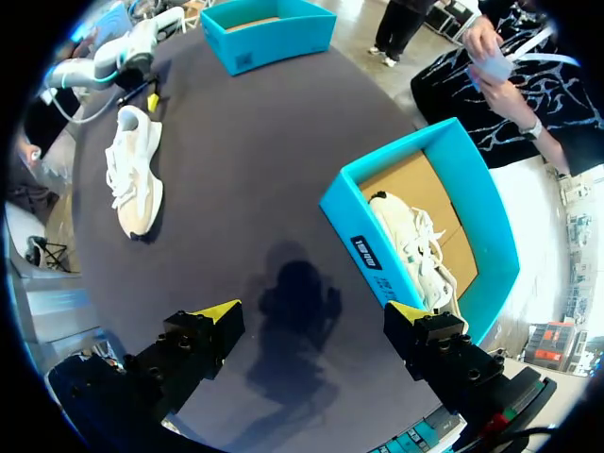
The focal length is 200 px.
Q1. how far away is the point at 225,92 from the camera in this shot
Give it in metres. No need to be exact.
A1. 0.35 metres

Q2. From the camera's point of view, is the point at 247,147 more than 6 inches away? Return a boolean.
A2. true

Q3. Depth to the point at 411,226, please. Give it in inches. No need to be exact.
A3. 11 inches

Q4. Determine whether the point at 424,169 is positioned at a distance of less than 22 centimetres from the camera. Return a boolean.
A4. false

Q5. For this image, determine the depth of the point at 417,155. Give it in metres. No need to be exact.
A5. 0.39 metres

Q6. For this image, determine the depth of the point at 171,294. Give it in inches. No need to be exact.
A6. 11 inches

